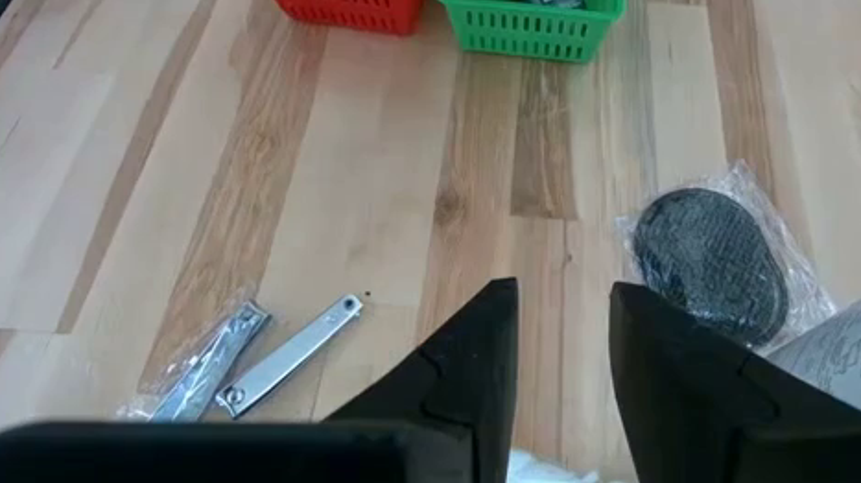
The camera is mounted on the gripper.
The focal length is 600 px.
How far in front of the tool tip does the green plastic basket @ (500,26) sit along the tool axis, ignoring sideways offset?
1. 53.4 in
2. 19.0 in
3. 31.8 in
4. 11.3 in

4.

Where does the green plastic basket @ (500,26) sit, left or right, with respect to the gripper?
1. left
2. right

1.

